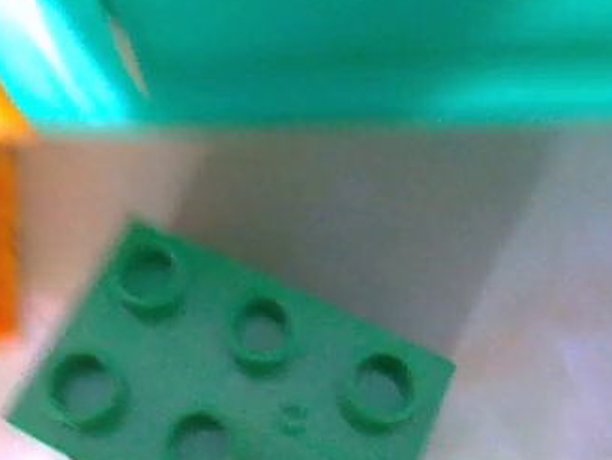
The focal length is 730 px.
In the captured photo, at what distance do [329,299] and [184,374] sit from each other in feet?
0.105

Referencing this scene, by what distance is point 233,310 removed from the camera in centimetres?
8.6

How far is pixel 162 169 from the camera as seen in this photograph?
0.115m

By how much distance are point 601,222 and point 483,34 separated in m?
0.046

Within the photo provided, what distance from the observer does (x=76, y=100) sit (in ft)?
0.252

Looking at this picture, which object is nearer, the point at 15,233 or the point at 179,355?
the point at 179,355

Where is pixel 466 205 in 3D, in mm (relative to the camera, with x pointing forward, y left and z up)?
(107, -23, 3)

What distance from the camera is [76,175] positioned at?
0.384ft

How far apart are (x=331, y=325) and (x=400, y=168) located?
0.101 feet

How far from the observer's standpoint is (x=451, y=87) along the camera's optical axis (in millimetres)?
72

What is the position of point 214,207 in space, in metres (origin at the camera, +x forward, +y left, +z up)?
(0.113, 0.014, 0.003)

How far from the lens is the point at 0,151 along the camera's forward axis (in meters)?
0.113

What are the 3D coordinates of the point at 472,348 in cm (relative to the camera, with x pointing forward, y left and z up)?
(10.8, -2.4, -1.7)

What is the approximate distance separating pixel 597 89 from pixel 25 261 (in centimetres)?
9.2

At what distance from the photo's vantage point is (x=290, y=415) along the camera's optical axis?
0.085 metres

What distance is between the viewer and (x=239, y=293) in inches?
3.42

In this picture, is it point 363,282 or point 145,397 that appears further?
point 363,282

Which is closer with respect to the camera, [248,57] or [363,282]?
[248,57]

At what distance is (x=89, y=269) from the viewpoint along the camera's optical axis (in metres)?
0.118

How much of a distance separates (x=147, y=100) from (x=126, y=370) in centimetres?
3.2

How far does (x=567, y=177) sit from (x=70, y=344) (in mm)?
70
